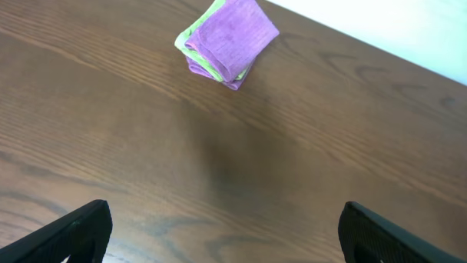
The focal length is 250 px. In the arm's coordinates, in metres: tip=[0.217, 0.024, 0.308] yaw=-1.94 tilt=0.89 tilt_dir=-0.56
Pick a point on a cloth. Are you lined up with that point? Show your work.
Cloth: at (230, 38)
Going straight down, the gripper lands at: (174, 228)
Error right in the image ≈ 0.066 m
Error up in the image ≈ 0.308 m
Image right, in the arm's axes = (cos(yaw), sin(yaw)) = (cos(-1.94), sin(-1.94)) = (-0.361, -0.933)
Image up, in the arm's axes = (-sin(yaw), cos(yaw)) = (0.933, -0.361)
Move = error right × image right + error up × image up = 0.066 × (-0.361, -0.933) + 0.308 × (0.933, -0.361) = (0.264, -0.173) m
Target = tip + move = (0.217, 0.024) + (0.264, -0.173) = (0.481, -0.149) m
Distance to move = √(0.264² + (-0.173)²) = 0.316 m
Lined up (within 0.02 m)? 0.316 ≥ 0.02, so no
